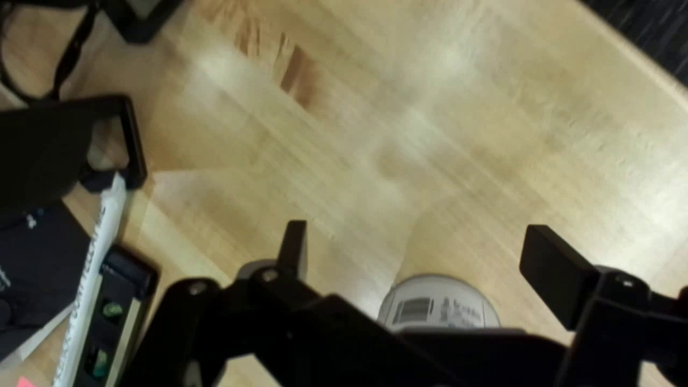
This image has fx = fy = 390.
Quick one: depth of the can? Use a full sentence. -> The can is at a depth of 20.5 cm.
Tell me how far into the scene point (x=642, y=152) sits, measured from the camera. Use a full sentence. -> From the look of it, point (x=642, y=152) is 19.5 cm from the camera.
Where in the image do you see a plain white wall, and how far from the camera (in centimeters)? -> I'd need a view that shows the plain white wall, and this one doesn't.
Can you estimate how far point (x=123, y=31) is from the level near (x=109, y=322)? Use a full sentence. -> The level near (x=109, y=322) and point (x=123, y=31) sit about 22.7 cm from each other.
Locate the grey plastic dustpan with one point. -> The camera can't see the grey plastic dustpan from here.
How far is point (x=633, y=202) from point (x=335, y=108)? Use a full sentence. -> Taking depth into account, point (x=633, y=202) and point (x=335, y=108) are 16.7 cm apart.
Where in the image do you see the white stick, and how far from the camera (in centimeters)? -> (x=88, y=285), 31.7 cm
